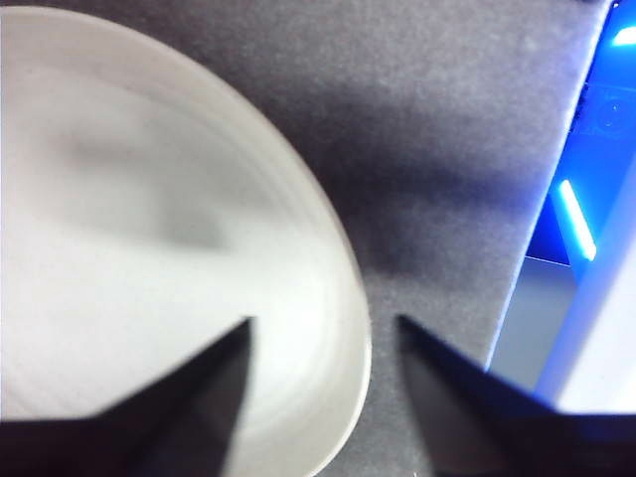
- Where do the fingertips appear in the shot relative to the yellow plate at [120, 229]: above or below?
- Below
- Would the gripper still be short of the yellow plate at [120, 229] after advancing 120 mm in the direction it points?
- Nope
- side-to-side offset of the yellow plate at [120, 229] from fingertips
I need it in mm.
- Left: 78 mm
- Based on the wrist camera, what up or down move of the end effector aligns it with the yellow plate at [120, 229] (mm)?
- Up: 15 mm
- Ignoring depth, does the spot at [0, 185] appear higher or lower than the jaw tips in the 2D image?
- Higher
